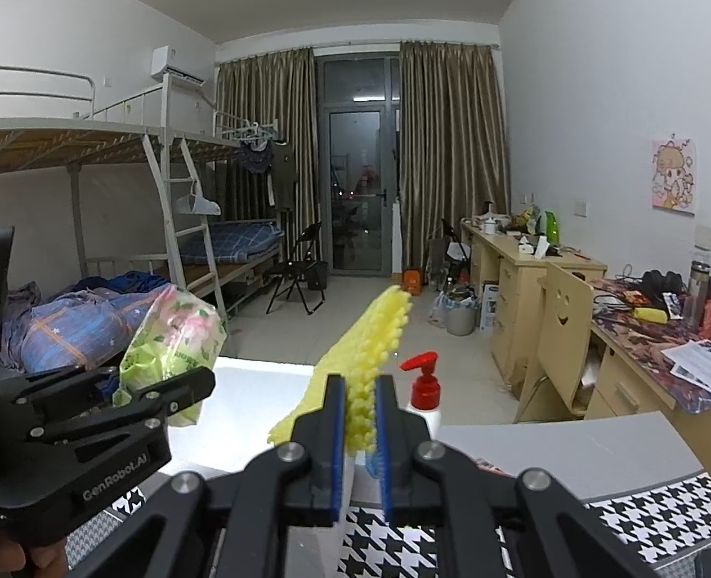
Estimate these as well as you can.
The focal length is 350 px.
nearer to lens (the surface at (263, 225) / the surface at (609, 71)): the surface at (609, 71)
depth at the surface at (289, 310): 3.1 m
the surface at (476, 352) distance from lens: 2.2 m
further back: the surface at (134, 56) or the surface at (254, 10): the surface at (254, 10)
d(the surface at (289, 310), the surface at (609, 71)): 3.1 m
